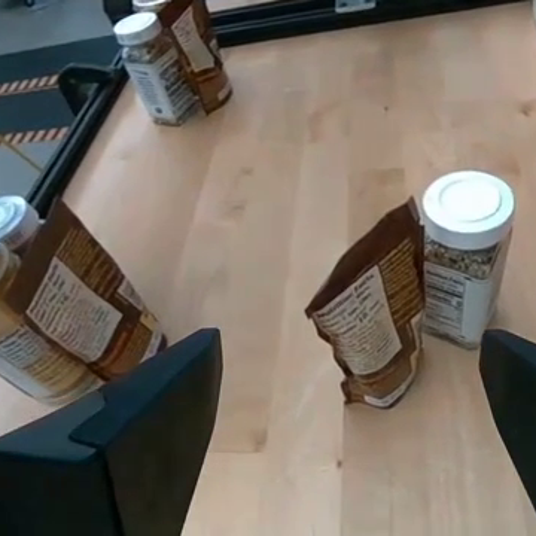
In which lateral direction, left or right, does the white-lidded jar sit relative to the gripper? right
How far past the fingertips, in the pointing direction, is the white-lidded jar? 13.5 cm
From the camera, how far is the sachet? 23.8 cm
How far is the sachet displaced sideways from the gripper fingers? right by 2.1 cm
